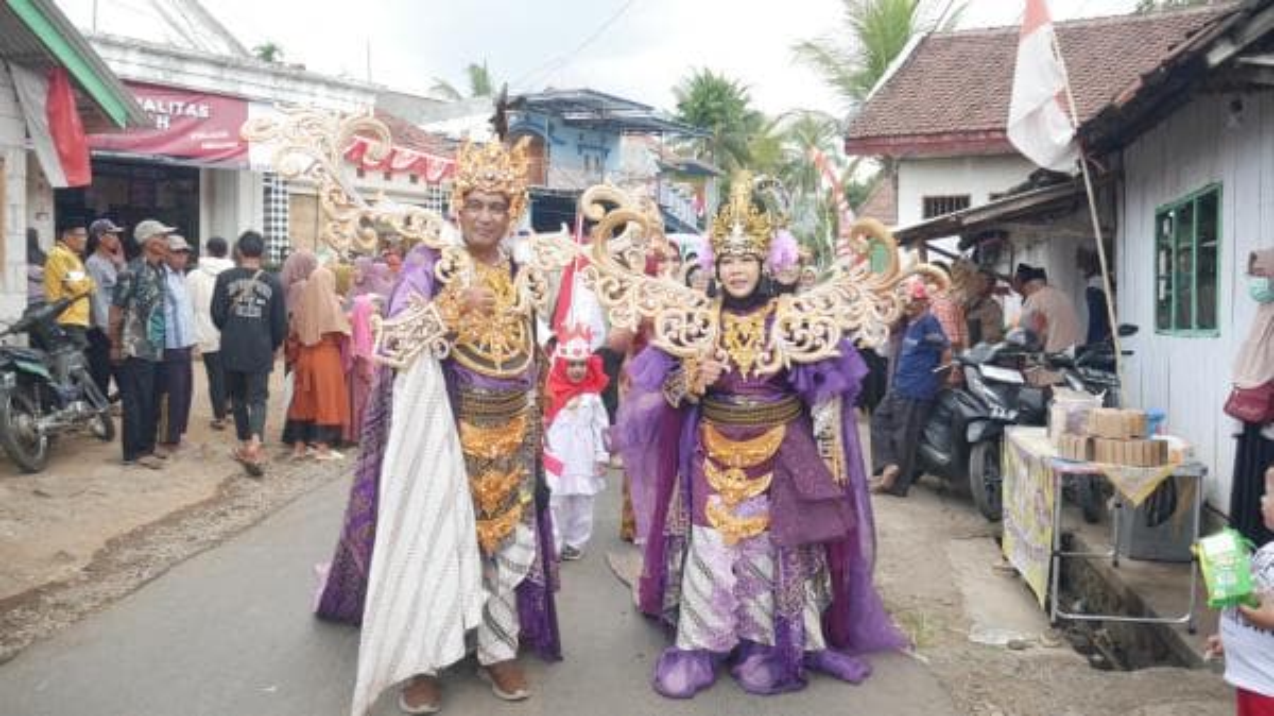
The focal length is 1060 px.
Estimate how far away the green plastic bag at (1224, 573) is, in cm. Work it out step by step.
Edge pixels: (1226, 527), (1225, 608)
Actual size ~ 23.0 cm
Apparent size = sqrt((1226 - 1225)**2 + (608 - 527)**2) = 81 px
Distance = focal length * actual size / apparent size = 1060 * 23.0 / 81 = 301.0 cm
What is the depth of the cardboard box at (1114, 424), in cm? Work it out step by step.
Edge pixels: (1088, 421), (1147, 424)
Actual size ~ 27.1 cm
Apparent size = sqrt((1147 - 1088)**2 + (424 - 421)**2) = 59 px
Distance = focal length * actual size / apparent size = 1060 * 27.1 / 59 = 486.9 cm
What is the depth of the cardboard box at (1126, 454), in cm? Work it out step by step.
Edge pixels: (1093, 452), (1168, 452)
Actual size ~ 34.1 cm
Apparent size = 1168 - 1093 = 75 px
Distance = focal length * actual size / apparent size = 1060 * 34.1 / 75 = 481.9 cm
